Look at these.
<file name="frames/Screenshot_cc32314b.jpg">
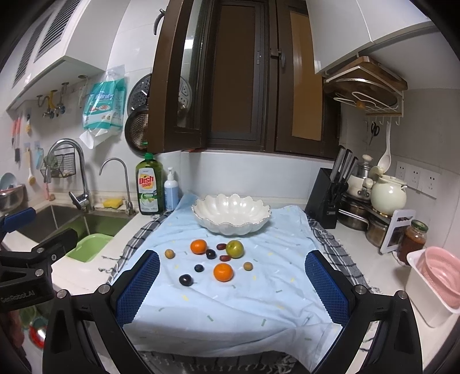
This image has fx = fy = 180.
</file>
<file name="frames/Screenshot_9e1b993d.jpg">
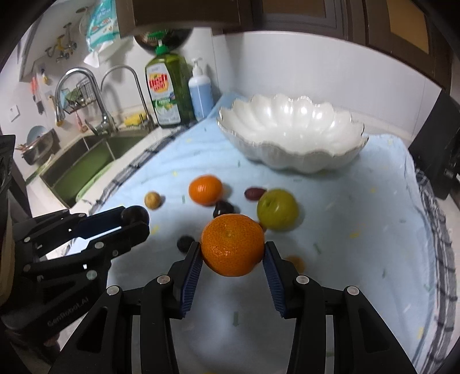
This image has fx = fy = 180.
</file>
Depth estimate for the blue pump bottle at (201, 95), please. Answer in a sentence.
The range from the camera to the blue pump bottle at (201, 95) is 402 millimeters.

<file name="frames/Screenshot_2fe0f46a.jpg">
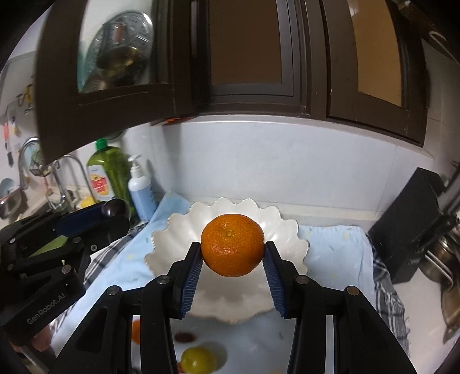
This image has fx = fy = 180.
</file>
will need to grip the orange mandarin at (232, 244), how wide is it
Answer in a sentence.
The breadth of the orange mandarin at (232, 244) is about 41 millimeters.

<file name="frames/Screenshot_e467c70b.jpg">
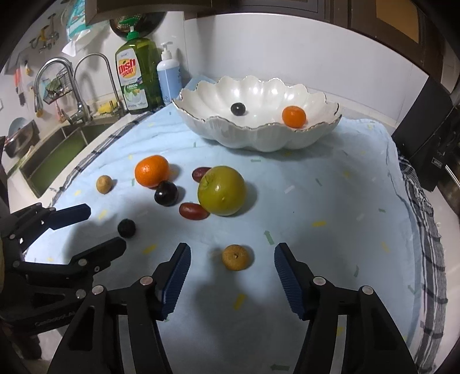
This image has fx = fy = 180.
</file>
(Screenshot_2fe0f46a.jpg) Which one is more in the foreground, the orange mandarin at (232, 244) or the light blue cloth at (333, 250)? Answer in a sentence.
Comparing the orange mandarin at (232, 244) and the light blue cloth at (333, 250), the smaller distance from the camera belongs to the orange mandarin.

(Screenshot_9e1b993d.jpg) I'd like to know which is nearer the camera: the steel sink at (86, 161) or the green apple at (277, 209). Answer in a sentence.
Of the steel sink at (86, 161) and the green apple at (277, 209), the one in front from the camera's view is the green apple.

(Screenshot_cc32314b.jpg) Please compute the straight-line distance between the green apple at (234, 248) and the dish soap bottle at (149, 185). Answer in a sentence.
The estimated distance from the dish soap bottle at (149, 185) to the green apple at (234, 248) is 420 millimeters.

